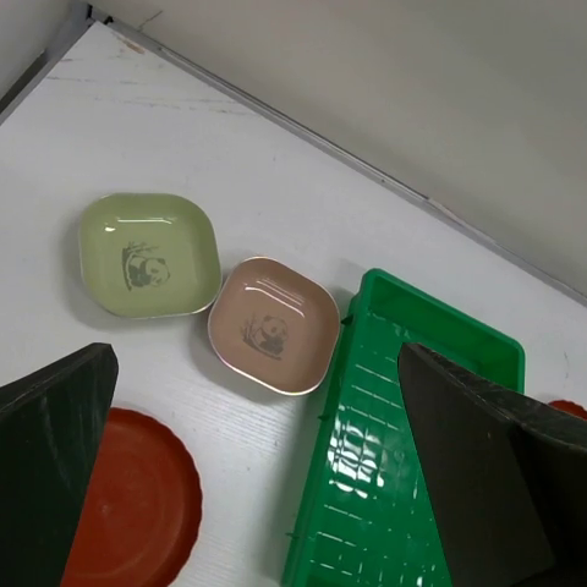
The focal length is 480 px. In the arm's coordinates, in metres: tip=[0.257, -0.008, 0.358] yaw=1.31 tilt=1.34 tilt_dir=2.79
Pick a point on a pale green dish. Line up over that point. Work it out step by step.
Pale green dish: at (149, 253)
Going straight down, the gripper lands at: (129, 466)
Gap right in the picture: about -0.005 m, after correcting for the viewing angle (in raw pixels, the point is right of the landing spot)
Gap up in the picture: about 0.224 m
Picture right, in the arm's axes = (cos(yaw), sin(yaw)) = (cos(1.31), sin(1.31)) = (0.258, 0.966)
Picture up, in the arm's axes = (-sin(yaw), cos(yaw)) = (-0.966, 0.258)
Move = gap right * picture right + gap up * picture up = -0.005 * (0.258, 0.966) + 0.224 * (-0.966, 0.258) = (-0.218, 0.053) m
Goal = tip + move = (0.257, -0.008) + (-0.218, 0.053) = (0.039, 0.045) m
Length of the move = sqrt((-0.218)^2 + 0.053^2) = 0.224 m
Lined up before the move (within 0.02 m)? 0.224 >= 0.02, so no
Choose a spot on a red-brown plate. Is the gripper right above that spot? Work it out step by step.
Red-brown plate: at (138, 528)
Going straight down, the gripper lands at: (129, 466)
Gap right in the picture: about 0.014 m
Gap up in the picture: about -0.053 m
Picture right, in the arm's axes = (cos(yaw), sin(yaw)) = (cos(1.31), sin(1.31)) = (0.258, 0.966)
Picture up, in the arm's axes = (-sin(yaw), cos(yaw)) = (-0.966, 0.258)
Move = gap right * picture right + gap up * picture up = 0.014 * (0.258, 0.966) + (-0.053) * (-0.966, 0.258) = (0.055, 0.000) m
Goal = tip + move = (0.257, -0.008) + (0.055, 0.000) = (0.312, -0.008) m
Length of the move = sqrt(0.055^2 + 0.000^2) = 0.055 m
Lined up (within 0.02 m)? 0.055 >= 0.02, so no
